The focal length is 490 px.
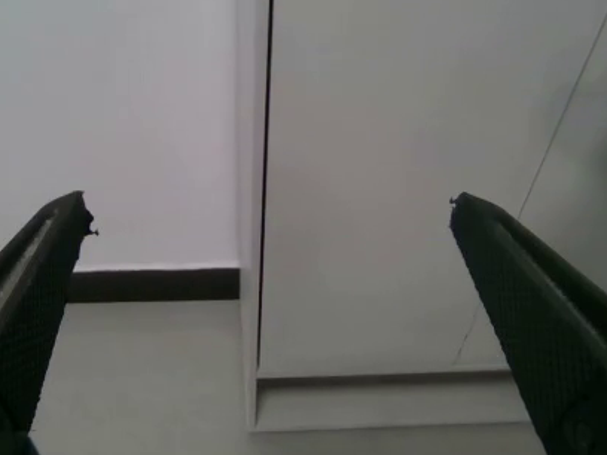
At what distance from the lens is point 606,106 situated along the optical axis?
37.6 centimetres

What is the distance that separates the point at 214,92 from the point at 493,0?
319mm

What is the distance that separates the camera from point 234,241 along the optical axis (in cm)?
67.0

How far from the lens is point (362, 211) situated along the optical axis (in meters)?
0.398

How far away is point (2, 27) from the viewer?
0.470 m

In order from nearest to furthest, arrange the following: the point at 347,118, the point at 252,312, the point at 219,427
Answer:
the point at 347,118 < the point at 252,312 < the point at 219,427

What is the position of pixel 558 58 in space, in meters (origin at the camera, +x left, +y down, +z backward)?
(-0.169, -0.114, -0.349)

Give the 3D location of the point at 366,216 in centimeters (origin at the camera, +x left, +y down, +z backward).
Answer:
(-4.9, -0.9, -40.2)

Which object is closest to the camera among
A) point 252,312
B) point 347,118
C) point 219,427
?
point 347,118

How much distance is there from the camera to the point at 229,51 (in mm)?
522

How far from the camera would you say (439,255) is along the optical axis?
1.452ft

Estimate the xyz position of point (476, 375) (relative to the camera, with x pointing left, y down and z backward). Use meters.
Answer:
(-0.223, 0.194, -0.669)

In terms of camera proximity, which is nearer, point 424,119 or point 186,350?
point 424,119

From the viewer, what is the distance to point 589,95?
1.211ft

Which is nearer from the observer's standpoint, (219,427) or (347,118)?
(347,118)

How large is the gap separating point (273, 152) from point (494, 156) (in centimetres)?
17.0

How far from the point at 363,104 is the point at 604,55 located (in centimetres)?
16.4

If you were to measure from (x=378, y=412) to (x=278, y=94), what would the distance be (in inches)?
17.74

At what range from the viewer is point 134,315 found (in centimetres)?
67.6

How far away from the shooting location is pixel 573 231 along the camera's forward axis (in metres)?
0.446

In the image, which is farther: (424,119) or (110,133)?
(110,133)

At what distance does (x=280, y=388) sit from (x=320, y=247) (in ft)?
0.906

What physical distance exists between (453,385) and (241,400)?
27.5 cm
